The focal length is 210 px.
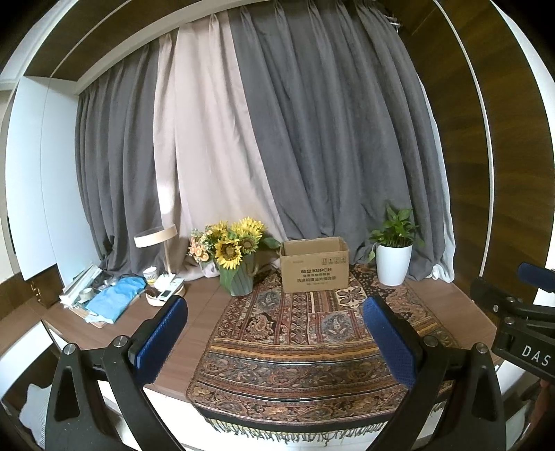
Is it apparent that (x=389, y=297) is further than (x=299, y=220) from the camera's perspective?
No

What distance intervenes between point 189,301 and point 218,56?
39.04 inches

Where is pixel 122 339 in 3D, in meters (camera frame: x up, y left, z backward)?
(-0.042, 0.062, -0.063)

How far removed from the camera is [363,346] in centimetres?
43.2

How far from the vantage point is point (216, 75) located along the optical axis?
64.2cm

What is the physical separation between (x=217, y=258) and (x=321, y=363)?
415mm

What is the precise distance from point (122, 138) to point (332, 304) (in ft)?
3.676

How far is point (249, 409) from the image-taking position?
0.310m

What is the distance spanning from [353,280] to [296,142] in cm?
54.5

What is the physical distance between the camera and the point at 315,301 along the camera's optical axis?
0.657 meters

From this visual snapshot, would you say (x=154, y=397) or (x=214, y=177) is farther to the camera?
(x=214, y=177)

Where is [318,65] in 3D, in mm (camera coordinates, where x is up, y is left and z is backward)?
(637, -162, -598)

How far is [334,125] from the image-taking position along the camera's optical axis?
2.124ft

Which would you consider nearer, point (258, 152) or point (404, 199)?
point (404, 199)

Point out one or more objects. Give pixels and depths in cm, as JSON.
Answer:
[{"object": "jar", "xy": [150, 274], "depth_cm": 81.5}, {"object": "open cardboard box", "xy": [314, 265], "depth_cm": 68.4}, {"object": "blue cloth", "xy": [114, 298], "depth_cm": 69.0}, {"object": "round tray", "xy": [156, 301], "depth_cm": 69.0}, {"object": "small lamp", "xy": [158, 239], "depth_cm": 65.7}, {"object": "patterned runner", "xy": [312, 340], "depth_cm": 48.8}]

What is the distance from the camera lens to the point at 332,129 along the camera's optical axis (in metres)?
0.669

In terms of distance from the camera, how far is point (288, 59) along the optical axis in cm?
58.2

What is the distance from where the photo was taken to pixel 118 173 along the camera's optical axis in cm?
77.3
